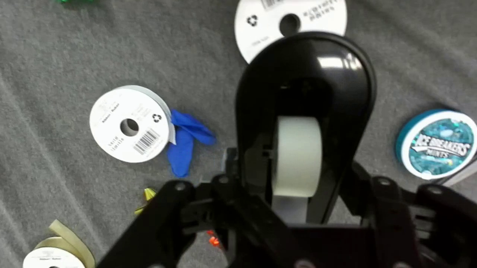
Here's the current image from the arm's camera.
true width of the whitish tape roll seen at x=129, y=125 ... 82 mm
